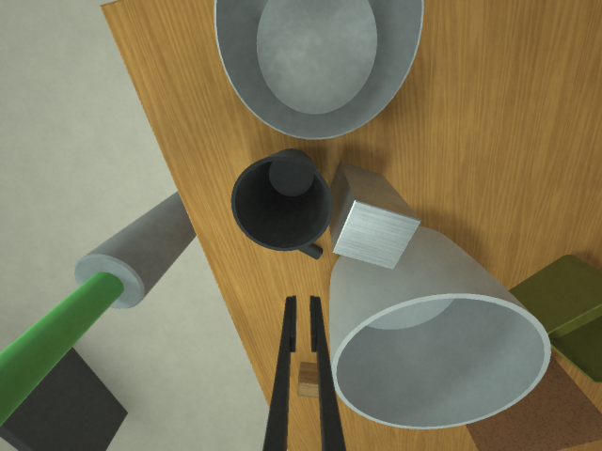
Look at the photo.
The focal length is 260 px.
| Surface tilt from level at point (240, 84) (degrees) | 86 degrees |
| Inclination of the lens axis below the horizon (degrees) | 63 degrees |
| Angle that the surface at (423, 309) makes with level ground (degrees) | 0 degrees |
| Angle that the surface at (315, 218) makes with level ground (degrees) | 83 degrees |
